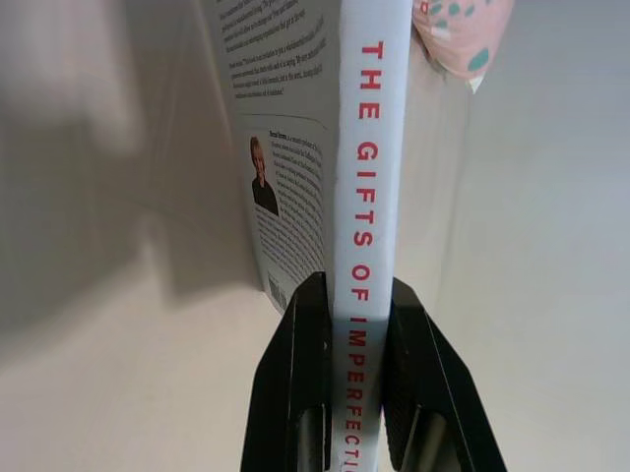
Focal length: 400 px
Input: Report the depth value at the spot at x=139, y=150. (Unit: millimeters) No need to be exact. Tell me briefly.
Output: The camera is 142 mm from the spot at x=139, y=150.
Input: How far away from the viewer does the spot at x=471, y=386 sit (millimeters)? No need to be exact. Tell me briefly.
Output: Approximately 67 mm.
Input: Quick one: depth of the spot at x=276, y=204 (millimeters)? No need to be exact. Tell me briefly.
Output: Depth: 151 mm.
